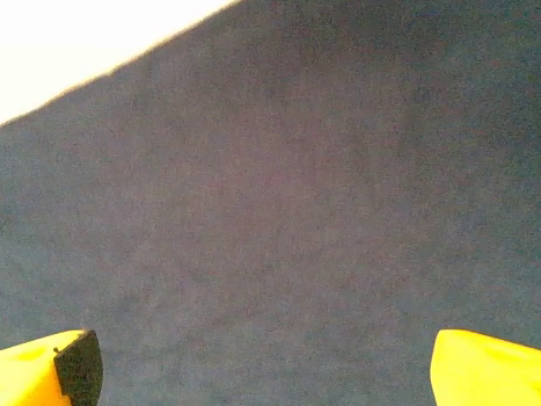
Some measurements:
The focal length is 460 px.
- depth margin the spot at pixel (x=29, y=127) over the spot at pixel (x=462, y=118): 8.6 centimetres
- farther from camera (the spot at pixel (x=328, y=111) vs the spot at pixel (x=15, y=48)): the spot at pixel (x=15, y=48)
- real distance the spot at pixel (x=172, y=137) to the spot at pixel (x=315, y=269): 8.4 centimetres
